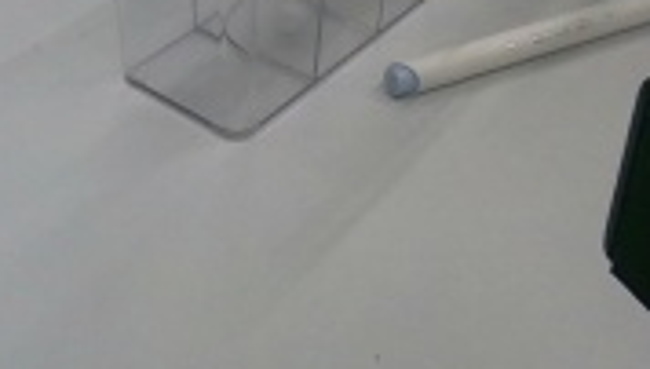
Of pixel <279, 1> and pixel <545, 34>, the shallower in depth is pixel <279, 1>.
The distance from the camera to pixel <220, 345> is 21.0 cm.
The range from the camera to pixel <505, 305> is 22.8 cm.
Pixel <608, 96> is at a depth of 30.0 cm.
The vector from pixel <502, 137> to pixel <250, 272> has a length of 10.4 cm.
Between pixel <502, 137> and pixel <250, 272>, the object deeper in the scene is pixel <502, 137>.
